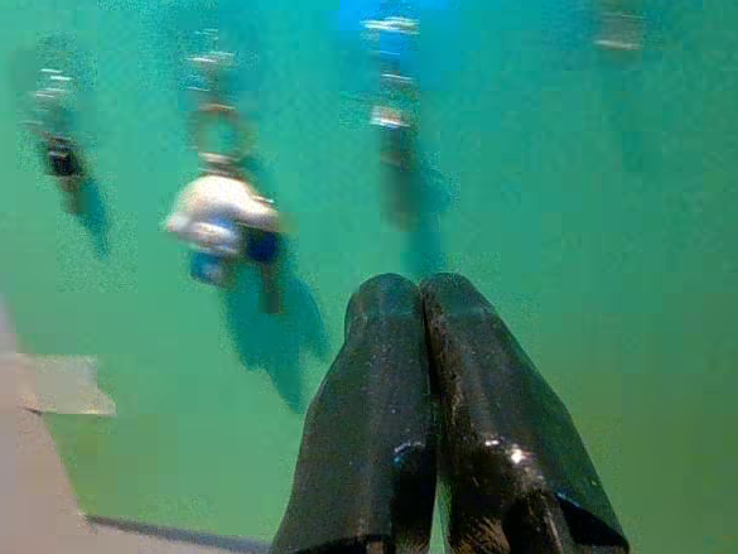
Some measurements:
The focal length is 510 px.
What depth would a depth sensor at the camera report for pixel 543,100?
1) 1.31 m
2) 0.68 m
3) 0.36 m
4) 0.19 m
4)
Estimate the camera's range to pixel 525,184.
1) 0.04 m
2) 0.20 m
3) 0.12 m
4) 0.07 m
2)
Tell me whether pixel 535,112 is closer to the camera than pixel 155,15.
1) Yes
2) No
1)
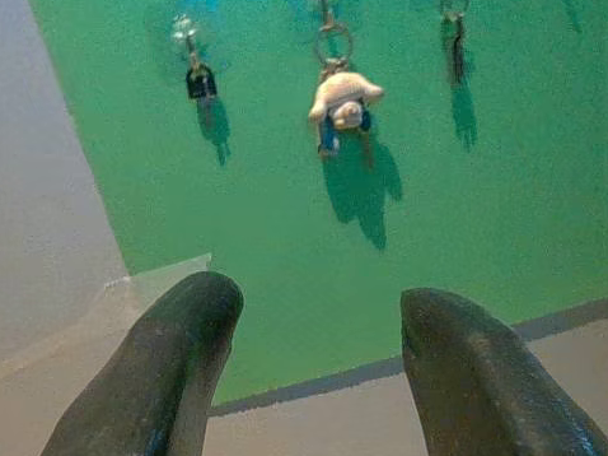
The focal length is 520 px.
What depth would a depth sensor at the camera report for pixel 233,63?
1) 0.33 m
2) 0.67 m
1)
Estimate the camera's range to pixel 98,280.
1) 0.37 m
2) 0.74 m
1)
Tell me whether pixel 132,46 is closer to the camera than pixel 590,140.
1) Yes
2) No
1)
